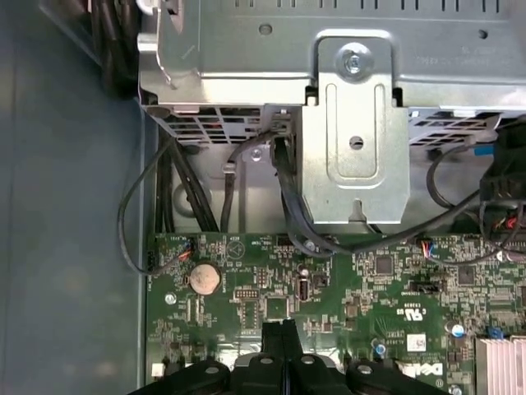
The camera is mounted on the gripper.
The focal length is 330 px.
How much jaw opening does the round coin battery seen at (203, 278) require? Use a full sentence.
From the image, the width of the round coin battery seen at (203, 278) is estimated at 2.1 cm.
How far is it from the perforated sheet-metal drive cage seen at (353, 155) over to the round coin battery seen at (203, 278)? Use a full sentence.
The distance from the perforated sheet-metal drive cage seen at (353, 155) to the round coin battery seen at (203, 278) is 12.8 cm.
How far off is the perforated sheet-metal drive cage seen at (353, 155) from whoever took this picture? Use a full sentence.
The distance between the lens and the perforated sheet-metal drive cage seen at (353, 155) is 14.4 cm.
